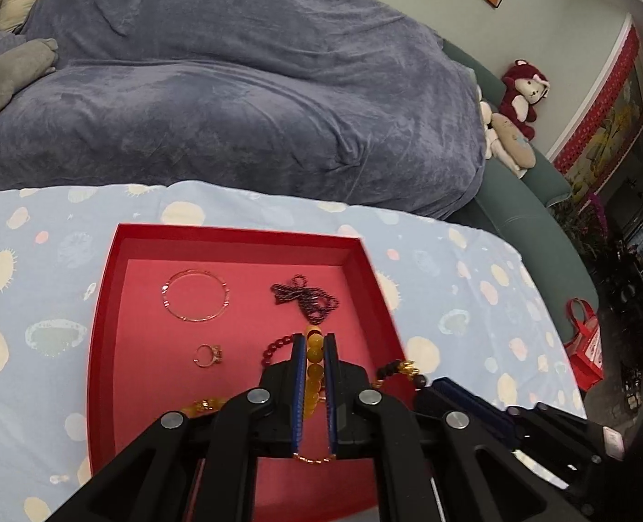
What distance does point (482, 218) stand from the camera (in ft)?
3.395

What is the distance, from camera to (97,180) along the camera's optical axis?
57.0 cm

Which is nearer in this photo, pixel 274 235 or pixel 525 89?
pixel 274 235

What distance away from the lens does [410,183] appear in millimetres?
931

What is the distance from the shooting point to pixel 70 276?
0.639 feet

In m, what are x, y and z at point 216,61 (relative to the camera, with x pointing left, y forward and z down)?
(0.367, 0.769, -0.714)

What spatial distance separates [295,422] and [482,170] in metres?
1.282

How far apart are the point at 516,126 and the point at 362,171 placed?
1.476m

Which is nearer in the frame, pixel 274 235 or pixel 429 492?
pixel 429 492

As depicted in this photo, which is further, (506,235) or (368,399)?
(506,235)

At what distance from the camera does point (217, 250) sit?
25.7cm

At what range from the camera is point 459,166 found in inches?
39.04

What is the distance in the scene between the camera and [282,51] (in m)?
0.828

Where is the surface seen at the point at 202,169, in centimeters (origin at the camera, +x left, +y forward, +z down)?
(31.8, 68.7, -24.8)

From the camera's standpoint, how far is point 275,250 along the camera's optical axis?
0.278 meters

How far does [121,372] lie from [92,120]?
68.3cm

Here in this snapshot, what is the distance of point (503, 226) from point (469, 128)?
485mm
